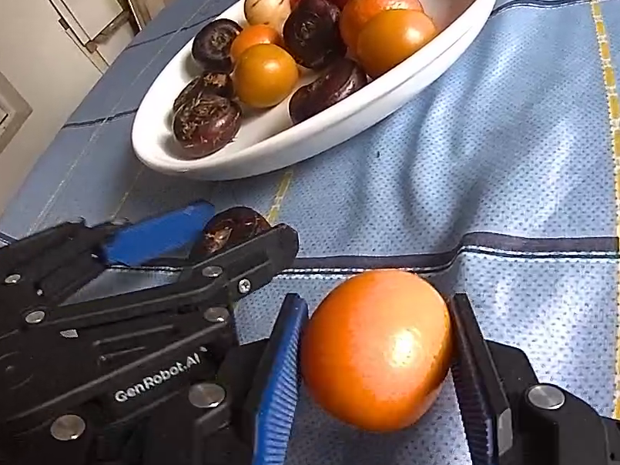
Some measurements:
Can you estimate how wide the orange @ (x=377, y=342) actually is? I need it in centimeters.
Answer: 3.4 cm.
From the camera's point of view, is the orange @ (x=377, y=342) or the dark fruit @ (x=313, y=32) farther away?
Answer: The dark fruit.
